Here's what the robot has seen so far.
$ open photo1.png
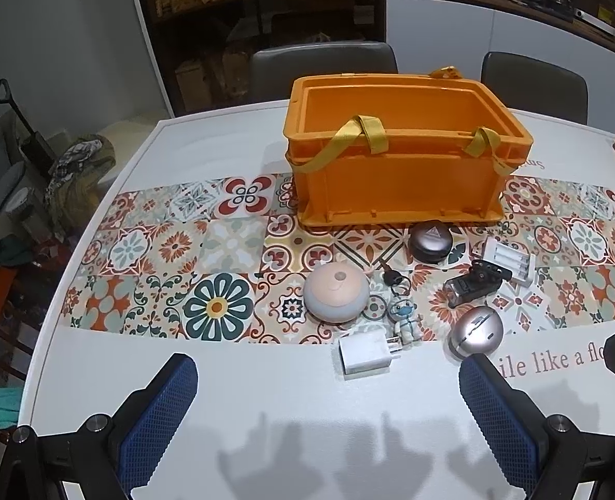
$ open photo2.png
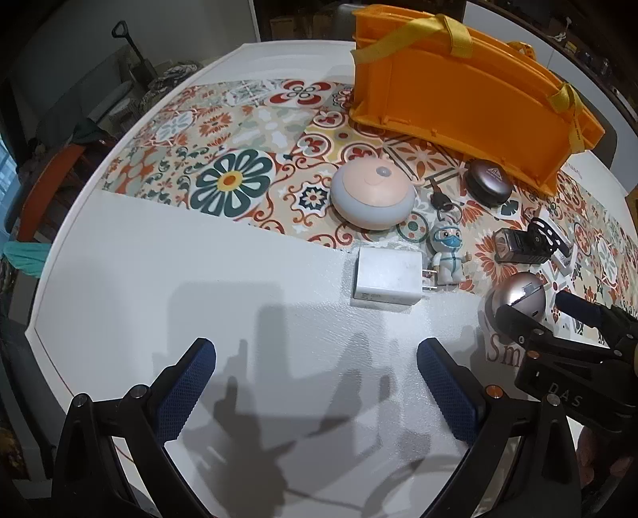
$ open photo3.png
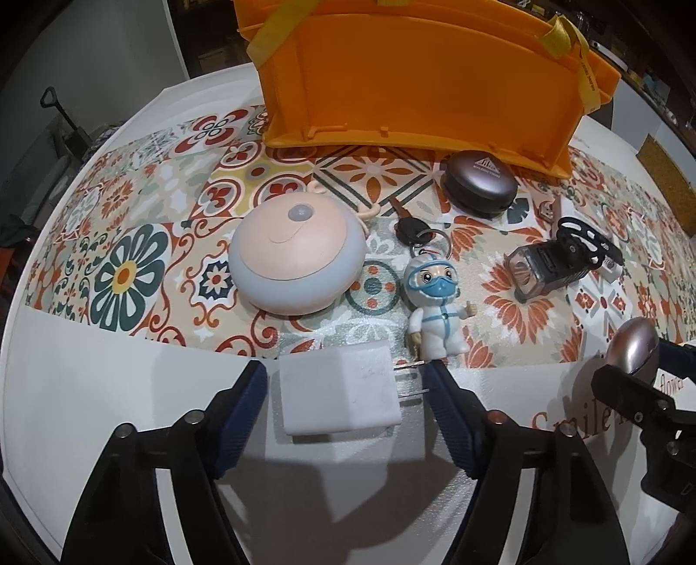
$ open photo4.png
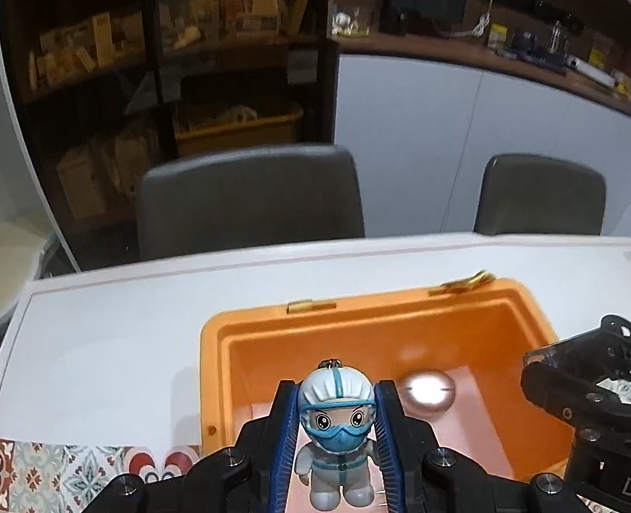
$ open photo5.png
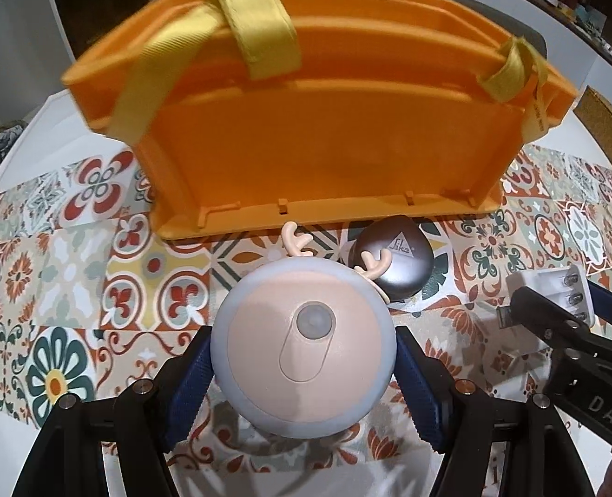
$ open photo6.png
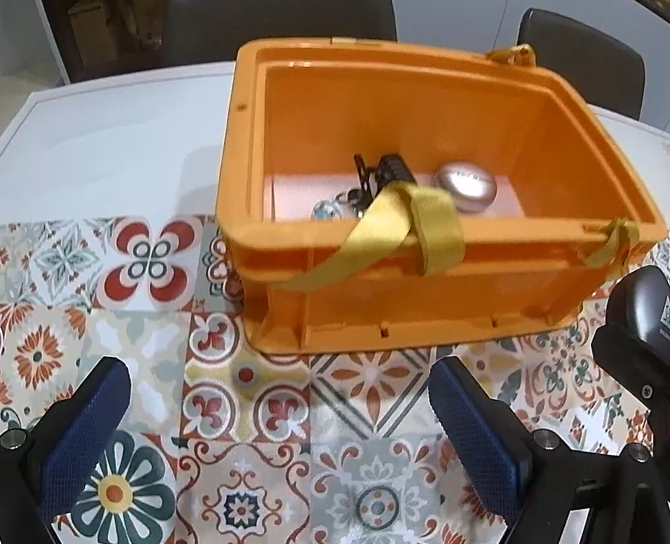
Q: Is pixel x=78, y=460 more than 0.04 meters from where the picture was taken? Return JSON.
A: {"estimate": true}
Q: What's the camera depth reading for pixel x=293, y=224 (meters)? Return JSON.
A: {"estimate_m": 0.156}
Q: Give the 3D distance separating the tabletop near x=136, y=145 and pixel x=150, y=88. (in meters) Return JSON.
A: {"estimate_m": 0.133}
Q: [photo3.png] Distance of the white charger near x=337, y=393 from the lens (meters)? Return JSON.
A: {"estimate_m": 0.098}
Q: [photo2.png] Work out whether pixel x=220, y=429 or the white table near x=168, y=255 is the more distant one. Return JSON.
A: {"estimate": "white table near x=168, y=255"}
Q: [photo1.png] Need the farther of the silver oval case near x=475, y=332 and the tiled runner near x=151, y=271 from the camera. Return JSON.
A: {"estimate": "tiled runner"}
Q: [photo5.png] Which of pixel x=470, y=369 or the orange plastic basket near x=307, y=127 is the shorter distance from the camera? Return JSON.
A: {"estimate": "orange plastic basket near x=307, y=127"}
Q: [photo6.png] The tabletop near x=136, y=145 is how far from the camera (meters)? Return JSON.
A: {"estimate_m": 0.381}
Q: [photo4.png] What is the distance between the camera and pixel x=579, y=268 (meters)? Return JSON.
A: {"estimate_m": 0.541}
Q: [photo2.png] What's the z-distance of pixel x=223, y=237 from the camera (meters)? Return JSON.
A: {"estimate_m": 0.207}
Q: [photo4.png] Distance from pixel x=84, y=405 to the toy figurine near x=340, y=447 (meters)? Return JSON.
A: {"estimate_m": 0.402}
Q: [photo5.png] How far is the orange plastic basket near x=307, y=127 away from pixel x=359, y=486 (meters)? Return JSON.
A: {"estimate_m": 0.206}
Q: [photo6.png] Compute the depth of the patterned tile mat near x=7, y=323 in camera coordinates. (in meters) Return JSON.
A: {"estimate_m": 0.250}
